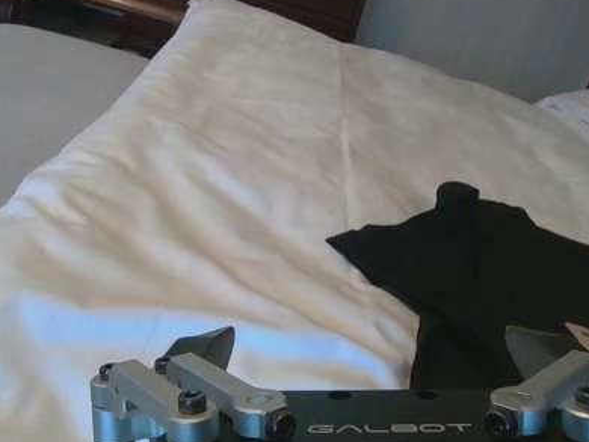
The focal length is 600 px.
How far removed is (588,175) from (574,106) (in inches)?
28.69

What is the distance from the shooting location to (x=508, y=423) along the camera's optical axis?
0.454ft

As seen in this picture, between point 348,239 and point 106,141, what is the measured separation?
0.917 ft

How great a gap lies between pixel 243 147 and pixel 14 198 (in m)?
0.266

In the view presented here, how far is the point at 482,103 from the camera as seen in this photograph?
52.53 inches

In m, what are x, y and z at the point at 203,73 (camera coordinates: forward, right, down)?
(0.974, -0.147, -0.241)

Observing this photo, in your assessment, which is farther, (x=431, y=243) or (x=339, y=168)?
(x=339, y=168)

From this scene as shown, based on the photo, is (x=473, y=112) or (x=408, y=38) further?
(x=408, y=38)

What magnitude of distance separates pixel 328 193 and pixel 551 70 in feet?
11.156

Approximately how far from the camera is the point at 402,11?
11.138 ft

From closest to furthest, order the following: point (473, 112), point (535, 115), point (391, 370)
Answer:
point (391, 370) < point (473, 112) < point (535, 115)

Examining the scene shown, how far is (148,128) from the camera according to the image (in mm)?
690

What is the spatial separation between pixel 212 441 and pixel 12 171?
85.2 centimetres

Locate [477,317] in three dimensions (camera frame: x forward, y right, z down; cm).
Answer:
(46.3, 14.5, 7.6)

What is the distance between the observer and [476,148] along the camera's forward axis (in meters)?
0.971

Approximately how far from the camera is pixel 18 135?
0.998 meters

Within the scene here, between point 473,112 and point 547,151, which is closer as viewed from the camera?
point 547,151

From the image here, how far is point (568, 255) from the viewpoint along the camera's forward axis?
2.179ft

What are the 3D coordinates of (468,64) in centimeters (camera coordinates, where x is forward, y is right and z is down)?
(352.3, 106.1, -95.5)

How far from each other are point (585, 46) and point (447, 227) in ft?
11.293

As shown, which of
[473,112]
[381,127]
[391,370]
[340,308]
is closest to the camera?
[391,370]

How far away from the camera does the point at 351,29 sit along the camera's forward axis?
2.999m

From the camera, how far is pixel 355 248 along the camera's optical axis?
542 mm
